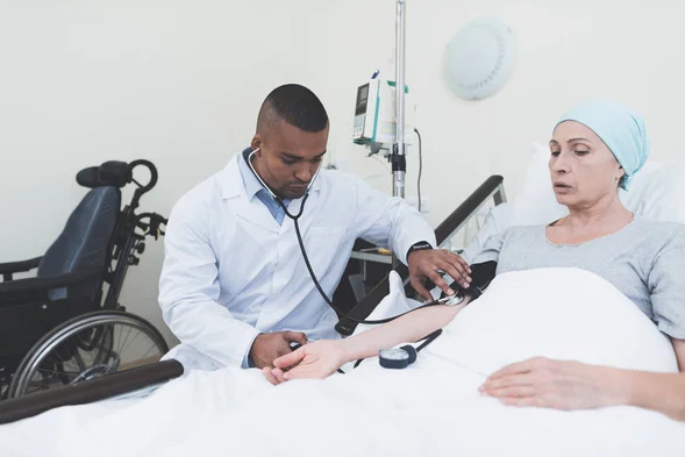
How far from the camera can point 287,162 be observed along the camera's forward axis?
4.34 feet

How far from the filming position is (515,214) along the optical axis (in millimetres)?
1537

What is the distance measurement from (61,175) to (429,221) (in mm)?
1865

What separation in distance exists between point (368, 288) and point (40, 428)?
1.49 meters

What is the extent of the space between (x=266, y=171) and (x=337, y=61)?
1.94m

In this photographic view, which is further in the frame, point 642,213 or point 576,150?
point 642,213

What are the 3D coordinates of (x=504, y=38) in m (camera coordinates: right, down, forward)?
(0.71, -0.83, 2.15)

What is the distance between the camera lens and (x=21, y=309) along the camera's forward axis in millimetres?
1713

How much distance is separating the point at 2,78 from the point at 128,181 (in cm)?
78

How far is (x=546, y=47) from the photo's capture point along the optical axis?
2.08m

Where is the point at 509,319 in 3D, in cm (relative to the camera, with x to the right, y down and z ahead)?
(31, 17, 91)

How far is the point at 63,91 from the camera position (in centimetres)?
239

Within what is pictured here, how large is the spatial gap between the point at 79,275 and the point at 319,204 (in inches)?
39.4

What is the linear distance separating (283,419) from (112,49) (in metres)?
2.48

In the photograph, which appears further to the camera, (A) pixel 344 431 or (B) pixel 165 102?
(B) pixel 165 102

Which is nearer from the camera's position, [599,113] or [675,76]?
[599,113]

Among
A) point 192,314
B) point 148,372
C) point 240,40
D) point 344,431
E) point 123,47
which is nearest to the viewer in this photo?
point 344,431

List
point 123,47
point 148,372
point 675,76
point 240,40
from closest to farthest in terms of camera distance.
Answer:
point 148,372
point 675,76
point 123,47
point 240,40

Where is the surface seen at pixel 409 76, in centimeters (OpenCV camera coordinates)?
(36, -81, 262)

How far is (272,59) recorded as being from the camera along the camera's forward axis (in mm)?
3228

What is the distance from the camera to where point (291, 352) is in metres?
1.04

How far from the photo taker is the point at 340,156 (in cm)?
308

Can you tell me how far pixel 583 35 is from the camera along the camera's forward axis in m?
1.98
